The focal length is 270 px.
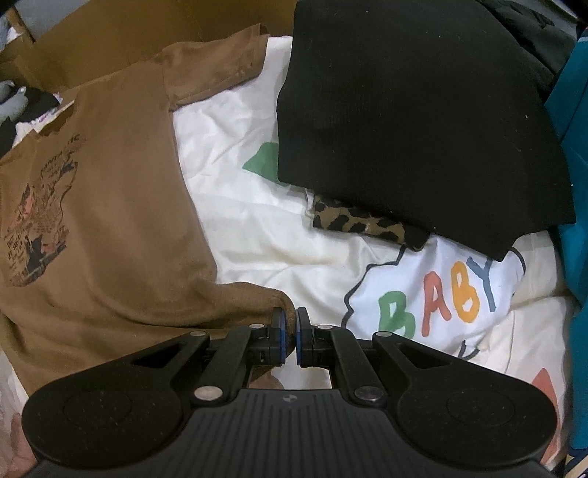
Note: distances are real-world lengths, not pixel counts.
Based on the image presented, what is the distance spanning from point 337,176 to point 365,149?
30 mm

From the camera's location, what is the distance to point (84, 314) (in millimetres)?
189

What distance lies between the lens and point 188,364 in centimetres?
6.8

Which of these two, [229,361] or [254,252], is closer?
[229,361]

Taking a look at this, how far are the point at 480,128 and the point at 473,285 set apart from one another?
12.6cm

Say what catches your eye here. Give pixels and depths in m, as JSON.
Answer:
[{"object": "white sheet", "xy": [257, 228], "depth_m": 0.230}, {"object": "black garment", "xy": [422, 121], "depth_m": 0.165}]

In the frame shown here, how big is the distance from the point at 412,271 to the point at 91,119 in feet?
1.64

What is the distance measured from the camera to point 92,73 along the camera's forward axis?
475 millimetres

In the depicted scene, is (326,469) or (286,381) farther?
(286,381)

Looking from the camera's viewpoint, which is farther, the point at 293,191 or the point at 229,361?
the point at 293,191

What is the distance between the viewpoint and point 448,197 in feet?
0.56

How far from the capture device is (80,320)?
0.19 meters

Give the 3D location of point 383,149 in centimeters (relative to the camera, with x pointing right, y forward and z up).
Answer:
(6.9, 18.0, 7.0)

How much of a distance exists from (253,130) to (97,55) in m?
0.58

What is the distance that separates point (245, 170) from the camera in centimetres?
25.9

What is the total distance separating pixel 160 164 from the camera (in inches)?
10.68

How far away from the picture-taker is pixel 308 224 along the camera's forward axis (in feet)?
0.73

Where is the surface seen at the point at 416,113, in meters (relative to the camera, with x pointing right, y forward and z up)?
(0.093, 0.165, 0.097)
